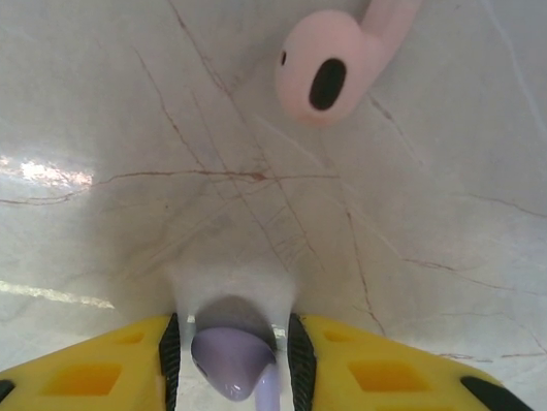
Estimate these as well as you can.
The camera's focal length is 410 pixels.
distance the pink earbud at pixel (x=331, y=58) and the purple stemmed earbud at pixel (x=235, y=359) 64 millimetres
Width of the purple stemmed earbud at pixel (x=235, y=359) please. 14 millimetres
Which object, the pink earbud at pixel (x=331, y=58) or the purple stemmed earbud at pixel (x=235, y=359), has more distance to the camera? the purple stemmed earbud
